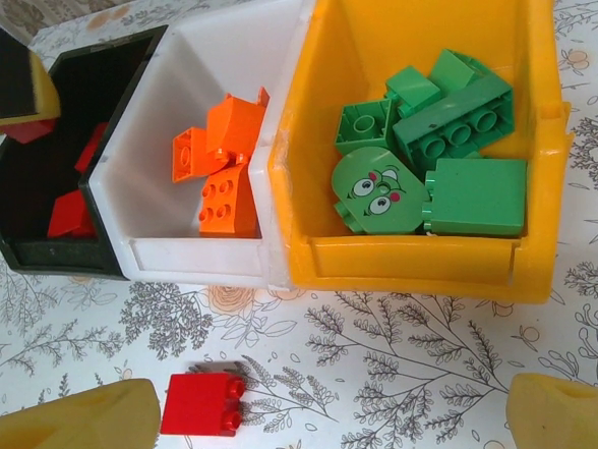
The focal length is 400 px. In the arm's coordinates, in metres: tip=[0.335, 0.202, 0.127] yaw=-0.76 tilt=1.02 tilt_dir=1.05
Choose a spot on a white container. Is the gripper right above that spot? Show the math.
White container: pixel (238, 50)
Where the gripper would land: (418, 435)
Gap right in the image ≈ -0.084 m
Gap up in the image ≈ 0.247 m
Image right, in the arm's axes = (cos(yaw), sin(yaw)) = (cos(-0.76), sin(-0.76)) = (0.725, -0.689)
Image up, in the arm's axes = (-sin(yaw), cos(yaw)) = (0.689, 0.725)
Move = gap right × image right + gap up × image up = -0.084 × (0.725, -0.689) + 0.247 × (0.689, 0.725) = (0.109, 0.237) m
New position = tip + move = (0.335, 0.202) + (0.109, 0.237) = (0.444, 0.439) m
Distance to move = √(0.109² + 0.237²) = 0.261 m
Lined up (within 0.02 m)? 0.261 ≥ 0.02, so no
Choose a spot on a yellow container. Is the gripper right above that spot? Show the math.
Yellow container: pixel (360, 41)
Where the gripper would land: (418, 435)
Gap right in the image ≈ 0.002 m
Gap up in the image ≈ 0.221 m
Image right, in the arm's axes = (cos(yaw), sin(yaw)) = (cos(-0.76), sin(-0.76)) = (0.725, -0.689)
Image up, in the arm's axes = (-sin(yaw), cos(yaw)) = (0.689, 0.725)
Move = gap right × image right + gap up × image up = 0.002 × (0.725, -0.689) + 0.221 × (0.689, 0.725) = (0.154, 0.159) m
New position = tip + move = (0.335, 0.202) + (0.154, 0.159) = (0.489, 0.361) m
Distance to move = √(0.154² + 0.159²) = 0.221 m
Lined up (within 0.02 m)? 0.221 ≥ 0.02, so no
